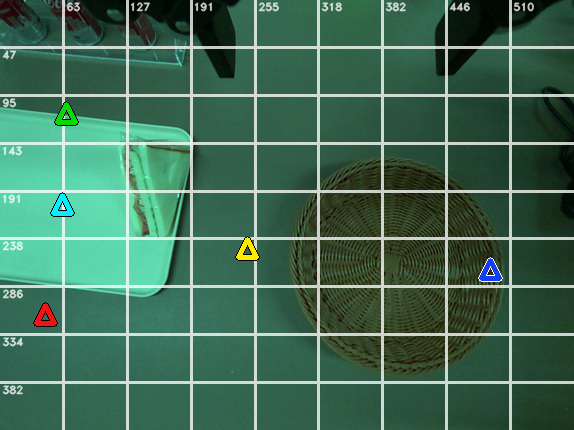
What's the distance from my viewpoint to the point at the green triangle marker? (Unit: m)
0.571 metres.
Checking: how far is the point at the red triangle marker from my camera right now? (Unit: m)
0.494 metres.
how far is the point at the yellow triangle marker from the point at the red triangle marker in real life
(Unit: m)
0.302 metres.
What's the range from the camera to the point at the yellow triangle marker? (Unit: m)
0.524 metres.
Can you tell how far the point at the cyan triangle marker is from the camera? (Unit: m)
0.532 metres.
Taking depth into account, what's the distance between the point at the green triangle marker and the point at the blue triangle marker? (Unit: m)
0.693 metres.
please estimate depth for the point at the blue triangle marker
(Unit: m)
0.477 metres.
